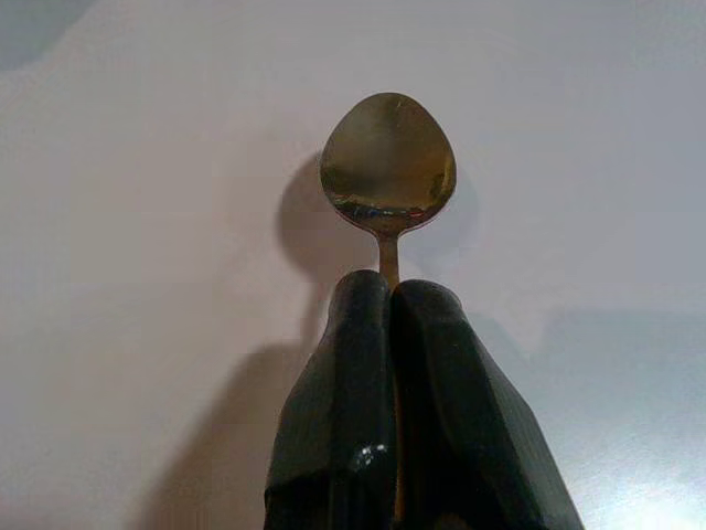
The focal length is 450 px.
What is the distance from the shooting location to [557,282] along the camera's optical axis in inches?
5.39

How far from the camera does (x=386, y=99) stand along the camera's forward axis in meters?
0.133

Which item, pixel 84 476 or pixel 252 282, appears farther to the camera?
pixel 252 282

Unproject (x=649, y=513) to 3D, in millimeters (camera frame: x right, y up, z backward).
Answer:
(70, -60, -107)

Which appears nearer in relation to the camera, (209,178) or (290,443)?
(290,443)

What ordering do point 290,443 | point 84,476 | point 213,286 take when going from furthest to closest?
point 213,286
point 84,476
point 290,443

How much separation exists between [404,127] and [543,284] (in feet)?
0.207

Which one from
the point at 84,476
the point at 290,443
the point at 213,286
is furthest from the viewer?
the point at 213,286

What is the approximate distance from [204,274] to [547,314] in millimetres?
104

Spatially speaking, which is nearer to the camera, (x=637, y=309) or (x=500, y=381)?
(x=500, y=381)

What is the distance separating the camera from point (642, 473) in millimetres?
111

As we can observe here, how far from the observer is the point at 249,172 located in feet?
0.520

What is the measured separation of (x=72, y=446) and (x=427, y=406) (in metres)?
0.100

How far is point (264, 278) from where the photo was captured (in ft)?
0.454

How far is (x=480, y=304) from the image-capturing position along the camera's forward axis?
0.136 metres

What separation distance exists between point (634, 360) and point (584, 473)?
1.37 inches

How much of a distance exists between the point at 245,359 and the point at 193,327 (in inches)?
0.74

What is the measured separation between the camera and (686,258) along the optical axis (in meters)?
0.140

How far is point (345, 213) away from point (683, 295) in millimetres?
103

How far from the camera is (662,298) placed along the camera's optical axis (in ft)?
0.435

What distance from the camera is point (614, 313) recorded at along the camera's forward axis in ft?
0.429

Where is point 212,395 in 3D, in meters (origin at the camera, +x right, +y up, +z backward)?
(-0.039, -0.036, -0.121)

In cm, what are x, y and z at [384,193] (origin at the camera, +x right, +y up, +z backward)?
(0.7, 1.9, -12.5)
